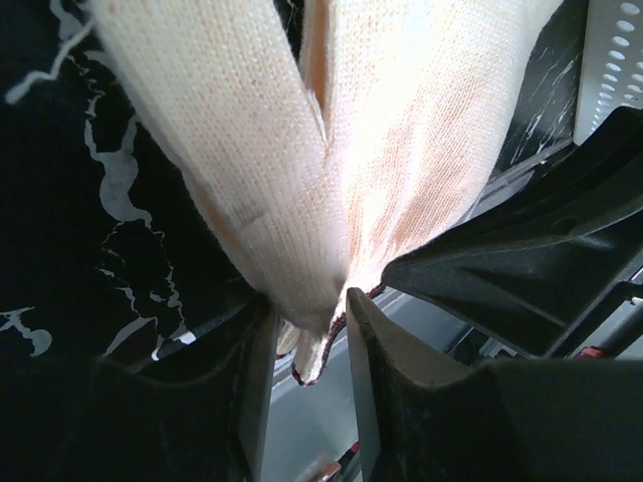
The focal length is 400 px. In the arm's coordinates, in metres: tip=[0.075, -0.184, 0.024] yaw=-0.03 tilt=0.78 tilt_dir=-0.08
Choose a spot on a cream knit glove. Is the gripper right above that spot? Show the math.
Cream knit glove: pixel (327, 166)
Going straight down, the gripper lands at: (311, 293)
Error right in the picture ≈ 0.005 m
Error up in the picture ≈ 0.060 m
Picture right, in the arm's axes = (cos(yaw), sin(yaw)) = (cos(-0.03), sin(-0.03)) = (1.000, -0.030)
Picture up, in the arm's axes = (-sin(yaw), cos(yaw)) = (0.030, 1.000)
Move = error right * picture right + error up * picture up = 0.005 * (1.000, -0.030) + 0.060 * (0.030, 1.000) = (0.007, 0.060) m
Goal = tip + move = (0.075, -0.184) + (0.007, 0.060) = (0.082, -0.124) m
Distance to move = sqrt(0.007^2 + 0.060^2) = 0.060 m
Lined up (within 0.02 m)? 0.060 >= 0.02, so no
